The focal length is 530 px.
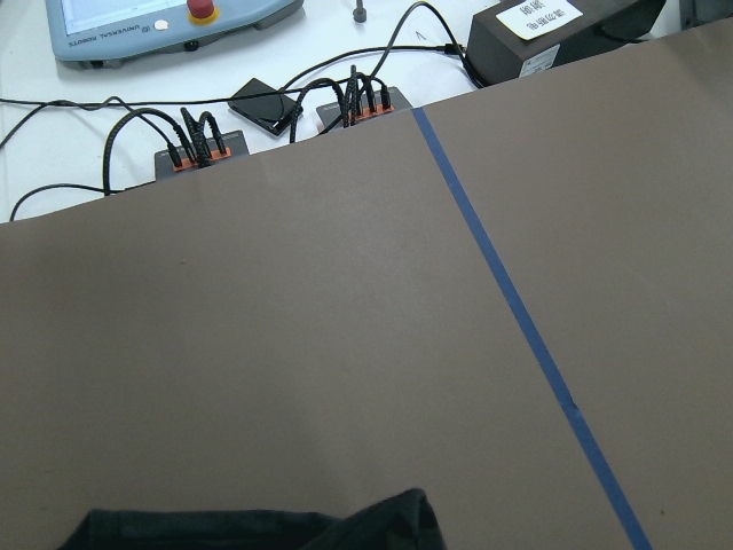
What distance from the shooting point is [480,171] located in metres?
0.427

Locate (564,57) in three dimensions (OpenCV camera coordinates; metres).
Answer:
(0.211, -0.232, 0.569)

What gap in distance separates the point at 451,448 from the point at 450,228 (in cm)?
16.1

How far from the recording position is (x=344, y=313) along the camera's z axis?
0.372 metres

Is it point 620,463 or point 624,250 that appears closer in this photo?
point 620,463

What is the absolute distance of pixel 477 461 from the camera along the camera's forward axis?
32.7 centimetres

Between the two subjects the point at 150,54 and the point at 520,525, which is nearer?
the point at 520,525

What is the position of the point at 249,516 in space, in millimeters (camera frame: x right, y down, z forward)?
(-70, 142, 310)

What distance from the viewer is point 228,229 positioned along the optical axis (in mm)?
403

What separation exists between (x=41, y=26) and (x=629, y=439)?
778 mm

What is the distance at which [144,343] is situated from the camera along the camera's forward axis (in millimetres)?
362

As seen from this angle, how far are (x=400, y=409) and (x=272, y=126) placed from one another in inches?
14.14

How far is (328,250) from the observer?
1.295ft

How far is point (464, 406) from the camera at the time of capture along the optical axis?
0.342 m

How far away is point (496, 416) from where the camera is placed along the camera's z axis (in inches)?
13.36

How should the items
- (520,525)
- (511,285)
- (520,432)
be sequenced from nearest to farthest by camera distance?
(520,525) → (520,432) → (511,285)

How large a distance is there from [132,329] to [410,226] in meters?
0.213

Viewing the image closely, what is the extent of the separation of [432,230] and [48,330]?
0.282 m

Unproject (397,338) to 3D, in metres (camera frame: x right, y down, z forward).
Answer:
(0.021, 0.045, 0.363)

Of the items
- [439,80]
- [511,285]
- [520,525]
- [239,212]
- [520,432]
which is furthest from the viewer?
[439,80]

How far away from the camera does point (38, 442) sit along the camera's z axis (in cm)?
33.3

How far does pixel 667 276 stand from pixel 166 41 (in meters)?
0.569
